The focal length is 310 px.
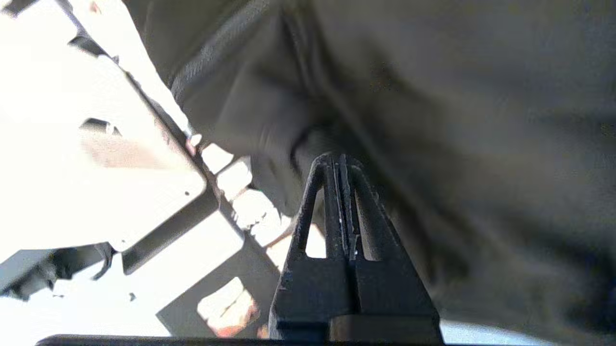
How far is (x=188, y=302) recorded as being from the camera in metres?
0.379

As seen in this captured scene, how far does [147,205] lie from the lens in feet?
1.186

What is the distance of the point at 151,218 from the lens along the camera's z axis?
380 millimetres

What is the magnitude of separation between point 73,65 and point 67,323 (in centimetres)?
31.6

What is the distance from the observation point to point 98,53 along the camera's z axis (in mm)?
387

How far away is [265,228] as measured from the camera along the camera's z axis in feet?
1.232

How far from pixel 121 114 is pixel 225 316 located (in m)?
0.278

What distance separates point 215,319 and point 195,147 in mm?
216

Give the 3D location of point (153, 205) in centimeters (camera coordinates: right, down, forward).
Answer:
(-18.6, 3.8, 36.7)

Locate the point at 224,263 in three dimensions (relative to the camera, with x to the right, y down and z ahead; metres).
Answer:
(-0.104, 0.110, 0.379)

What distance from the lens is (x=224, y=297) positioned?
1.249 feet

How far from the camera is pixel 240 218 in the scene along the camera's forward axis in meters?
0.377

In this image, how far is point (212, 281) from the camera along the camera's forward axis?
0.380m
